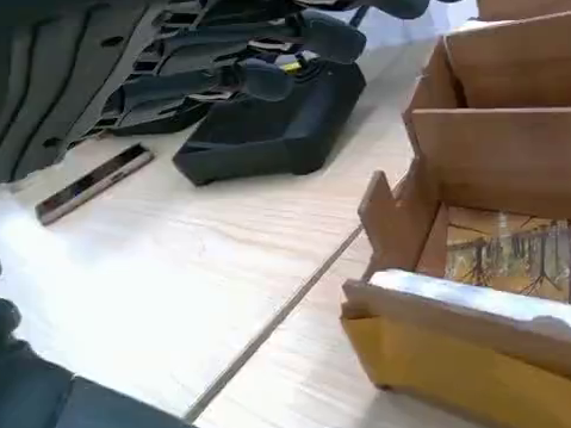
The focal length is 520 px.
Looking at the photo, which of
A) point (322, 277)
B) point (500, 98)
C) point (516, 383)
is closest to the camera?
point (516, 383)

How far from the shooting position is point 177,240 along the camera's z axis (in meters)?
0.471

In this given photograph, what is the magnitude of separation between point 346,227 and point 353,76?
0.183m

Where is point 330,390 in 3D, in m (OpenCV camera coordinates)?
(0.022, 0.085, 0.246)

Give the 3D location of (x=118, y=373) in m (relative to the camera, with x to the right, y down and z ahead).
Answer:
(-0.102, 0.100, 0.332)

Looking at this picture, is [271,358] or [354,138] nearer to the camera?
[271,358]

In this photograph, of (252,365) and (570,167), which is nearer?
(570,167)

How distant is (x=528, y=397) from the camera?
163 mm

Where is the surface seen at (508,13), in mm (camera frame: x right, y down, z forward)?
(103, -93, 233)

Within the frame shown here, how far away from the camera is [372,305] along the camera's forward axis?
195 millimetres

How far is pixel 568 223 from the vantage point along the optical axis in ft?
0.652

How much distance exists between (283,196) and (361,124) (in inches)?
4.98

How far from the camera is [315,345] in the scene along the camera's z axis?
0.278 meters

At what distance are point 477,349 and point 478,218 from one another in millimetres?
77

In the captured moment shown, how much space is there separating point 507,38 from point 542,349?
13.4 centimetres

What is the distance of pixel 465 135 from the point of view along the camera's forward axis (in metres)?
0.206

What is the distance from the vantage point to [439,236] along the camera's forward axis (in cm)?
23.5

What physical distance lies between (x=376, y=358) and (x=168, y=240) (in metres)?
0.303

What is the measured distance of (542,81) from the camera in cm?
21.4

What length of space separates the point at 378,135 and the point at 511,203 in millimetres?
279

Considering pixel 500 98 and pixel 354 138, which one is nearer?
pixel 500 98

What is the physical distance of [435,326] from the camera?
176 mm

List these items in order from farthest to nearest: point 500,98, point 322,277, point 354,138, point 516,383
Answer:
point 354,138, point 322,277, point 500,98, point 516,383
